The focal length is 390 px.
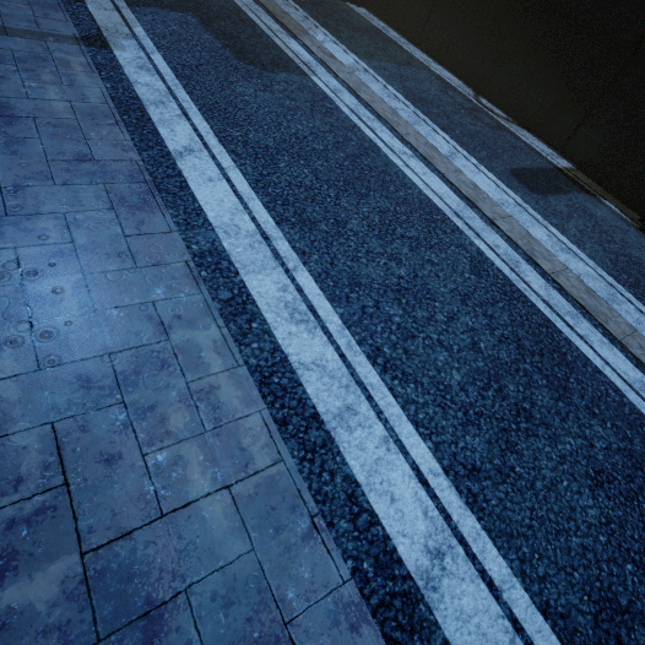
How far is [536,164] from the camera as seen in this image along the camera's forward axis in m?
8.61

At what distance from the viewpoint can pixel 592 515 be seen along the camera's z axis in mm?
3234

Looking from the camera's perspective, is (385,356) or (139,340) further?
(385,356)

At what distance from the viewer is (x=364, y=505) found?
2.74 metres

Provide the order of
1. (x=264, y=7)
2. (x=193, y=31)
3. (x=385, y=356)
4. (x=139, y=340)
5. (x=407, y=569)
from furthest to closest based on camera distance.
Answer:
(x=264, y=7), (x=193, y=31), (x=385, y=356), (x=139, y=340), (x=407, y=569)

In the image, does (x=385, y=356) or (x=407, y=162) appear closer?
(x=385, y=356)

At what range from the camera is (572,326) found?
4953 mm

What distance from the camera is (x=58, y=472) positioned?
92.5 inches

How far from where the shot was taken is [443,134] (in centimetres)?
806

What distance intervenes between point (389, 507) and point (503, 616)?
97 centimetres

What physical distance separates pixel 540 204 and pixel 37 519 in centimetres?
824

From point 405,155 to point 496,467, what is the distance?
5.45m

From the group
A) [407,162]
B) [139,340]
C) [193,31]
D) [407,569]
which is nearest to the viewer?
[407,569]

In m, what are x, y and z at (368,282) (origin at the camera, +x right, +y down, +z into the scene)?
(0.51, -0.44, 4.32)

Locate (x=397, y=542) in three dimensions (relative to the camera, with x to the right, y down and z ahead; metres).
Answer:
(0.51, 1.50, 2.65)

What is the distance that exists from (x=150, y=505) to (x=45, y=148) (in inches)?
152

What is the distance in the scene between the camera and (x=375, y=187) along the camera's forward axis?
576 cm

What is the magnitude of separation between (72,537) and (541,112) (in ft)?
40.0

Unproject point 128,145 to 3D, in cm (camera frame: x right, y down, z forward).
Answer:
(-225, -205, 462)

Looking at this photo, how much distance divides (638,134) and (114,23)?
10430 mm

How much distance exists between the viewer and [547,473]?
3.37 metres

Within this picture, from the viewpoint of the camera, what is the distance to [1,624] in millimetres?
1888

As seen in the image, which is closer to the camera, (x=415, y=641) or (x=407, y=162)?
(x=415, y=641)
